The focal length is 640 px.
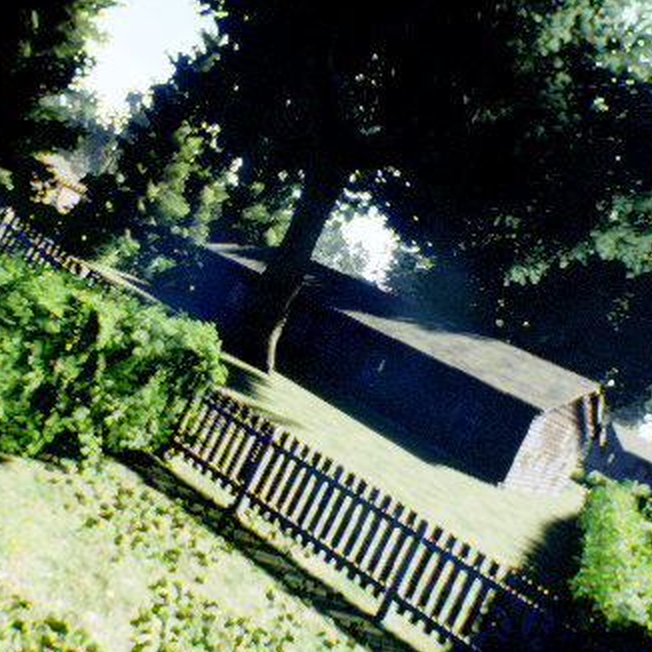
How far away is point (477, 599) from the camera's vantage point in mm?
8158

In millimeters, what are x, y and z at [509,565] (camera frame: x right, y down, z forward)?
(4057, 5245, 14662)

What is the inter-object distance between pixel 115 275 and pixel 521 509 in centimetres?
2353

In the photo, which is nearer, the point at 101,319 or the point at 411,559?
the point at 101,319

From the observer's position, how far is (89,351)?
7931 mm

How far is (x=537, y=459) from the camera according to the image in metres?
28.7

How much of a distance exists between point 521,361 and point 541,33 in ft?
57.0

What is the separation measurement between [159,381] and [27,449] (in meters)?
1.82

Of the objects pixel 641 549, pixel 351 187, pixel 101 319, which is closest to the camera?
pixel 101 319

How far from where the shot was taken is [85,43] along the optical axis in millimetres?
36116

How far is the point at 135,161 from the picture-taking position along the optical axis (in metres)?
39.0

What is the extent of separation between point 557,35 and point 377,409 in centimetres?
1828

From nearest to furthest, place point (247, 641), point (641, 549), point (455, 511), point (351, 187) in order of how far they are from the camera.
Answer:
point (247, 641), point (641, 549), point (455, 511), point (351, 187)

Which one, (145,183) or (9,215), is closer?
(9,215)

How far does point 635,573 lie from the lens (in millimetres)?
10159

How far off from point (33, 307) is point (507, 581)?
6.46 metres

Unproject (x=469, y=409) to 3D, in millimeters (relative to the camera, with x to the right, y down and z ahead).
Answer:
(8363, 4730, 37983)

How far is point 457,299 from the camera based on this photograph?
48.6 meters

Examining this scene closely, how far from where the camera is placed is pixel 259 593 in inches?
297

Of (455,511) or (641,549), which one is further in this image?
(455,511)

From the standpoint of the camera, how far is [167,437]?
33.7ft

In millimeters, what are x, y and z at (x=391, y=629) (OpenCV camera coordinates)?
(816, 3782, 8374)

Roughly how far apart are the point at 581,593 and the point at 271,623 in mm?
3801
